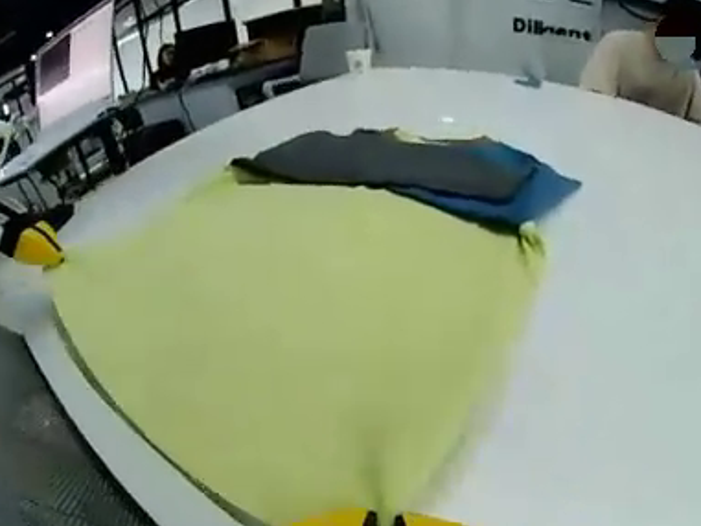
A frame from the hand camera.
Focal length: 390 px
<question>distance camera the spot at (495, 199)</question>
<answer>31 centimeters</answer>
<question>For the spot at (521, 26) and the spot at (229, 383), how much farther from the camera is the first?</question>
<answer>193 centimeters</answer>
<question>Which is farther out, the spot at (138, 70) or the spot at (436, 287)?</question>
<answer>The spot at (138, 70)</answer>
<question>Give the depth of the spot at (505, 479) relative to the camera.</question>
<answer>13 centimeters</answer>
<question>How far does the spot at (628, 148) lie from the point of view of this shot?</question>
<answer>45 centimeters</answer>
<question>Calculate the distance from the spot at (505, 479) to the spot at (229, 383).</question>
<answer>15 centimeters</answer>
